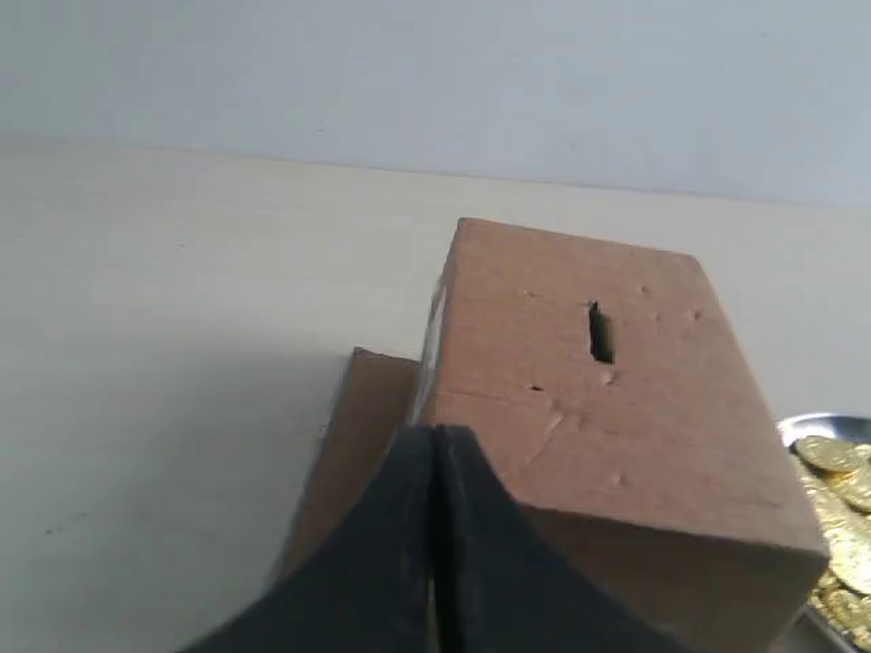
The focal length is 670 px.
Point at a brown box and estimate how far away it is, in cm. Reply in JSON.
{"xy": [645, 461], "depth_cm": 22.9}
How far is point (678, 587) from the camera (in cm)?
21.9
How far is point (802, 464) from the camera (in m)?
0.380
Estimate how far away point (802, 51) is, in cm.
62.6
